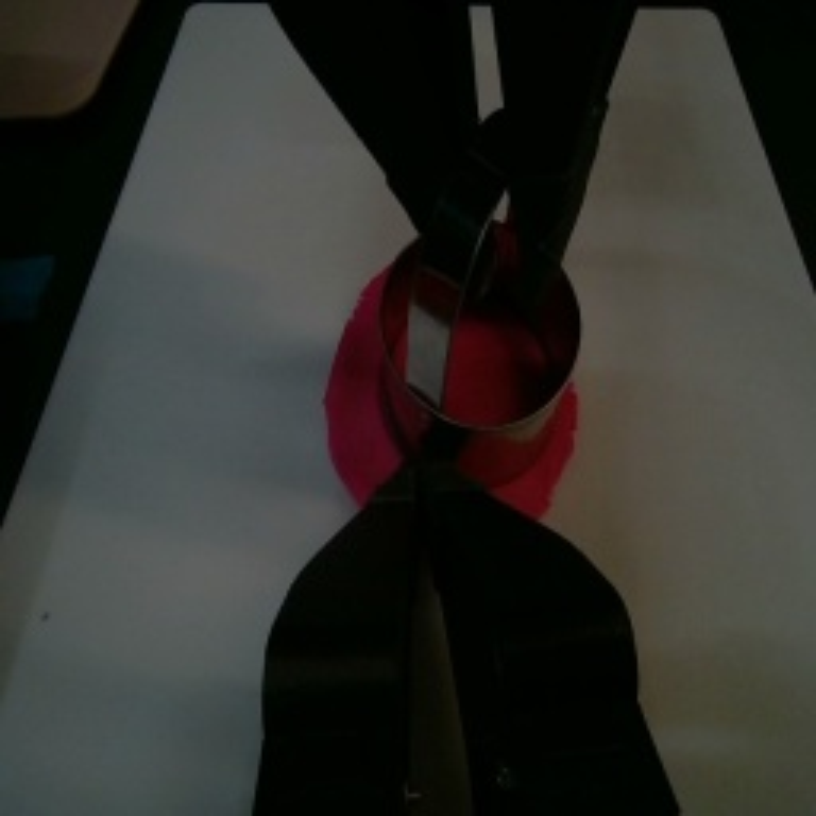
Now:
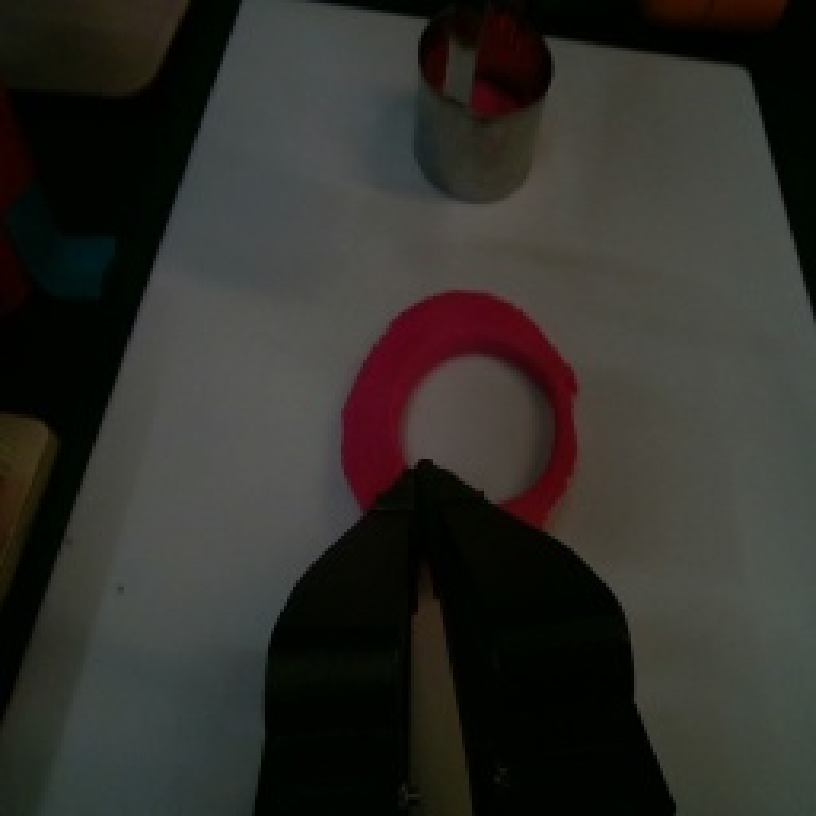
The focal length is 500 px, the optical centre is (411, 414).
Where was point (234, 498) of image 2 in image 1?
[173, 494]
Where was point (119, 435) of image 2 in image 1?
[51, 438]
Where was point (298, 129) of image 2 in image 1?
[244, 109]
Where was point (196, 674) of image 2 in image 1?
[129, 687]
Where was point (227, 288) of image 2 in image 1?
[169, 276]
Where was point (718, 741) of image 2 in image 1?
[720, 717]
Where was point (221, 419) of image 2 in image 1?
[160, 411]
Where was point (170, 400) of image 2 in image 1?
[106, 396]
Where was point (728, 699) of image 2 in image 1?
[729, 669]
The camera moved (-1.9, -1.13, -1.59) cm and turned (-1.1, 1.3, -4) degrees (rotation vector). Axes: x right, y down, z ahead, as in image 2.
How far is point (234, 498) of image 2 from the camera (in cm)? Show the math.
Match in image 1: (173, 494)
Lens distortion: small, but non-square pixels can throw off triangulation
Estimated depth ≈ 17.2 cm
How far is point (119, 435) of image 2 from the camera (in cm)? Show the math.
Match in image 1: (51, 438)
Lens distortion: small
Without the rotation = (51, 438) rotated by (1.1, -1.3, 4) degrees = (33, 403)
Disparity in x = 33 - 119 = -86 px
Pixels from centre = 33 - 411 = -378 px
Depth = (focal length × move right - pixels from centre × move ahead) / disparity = (500 × (-1.9) - (-378) × (-1.59)) / (-86) = (-950 - 601.02) / (-86) = -1551.02 / (-86) = 18.0 cm
